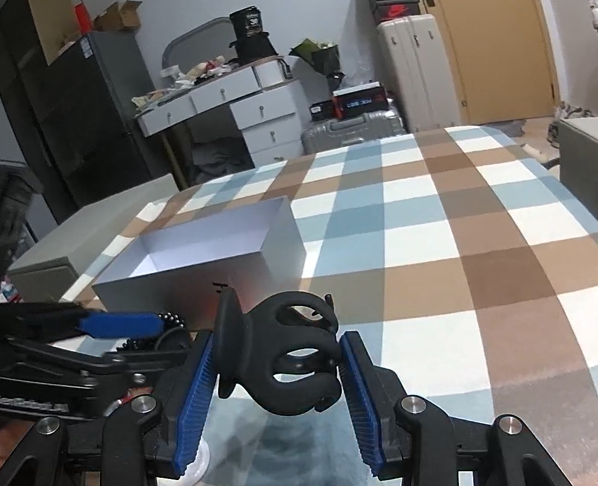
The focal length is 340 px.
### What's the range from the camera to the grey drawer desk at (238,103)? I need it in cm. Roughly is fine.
169

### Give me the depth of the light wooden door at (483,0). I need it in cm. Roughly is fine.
146

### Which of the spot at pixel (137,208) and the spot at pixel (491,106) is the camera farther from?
spot at pixel (491,106)

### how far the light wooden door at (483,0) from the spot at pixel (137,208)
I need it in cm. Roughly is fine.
225

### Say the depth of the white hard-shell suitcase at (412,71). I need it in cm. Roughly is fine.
140

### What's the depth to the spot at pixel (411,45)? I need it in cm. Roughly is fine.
133

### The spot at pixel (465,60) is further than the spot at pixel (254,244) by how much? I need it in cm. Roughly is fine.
138

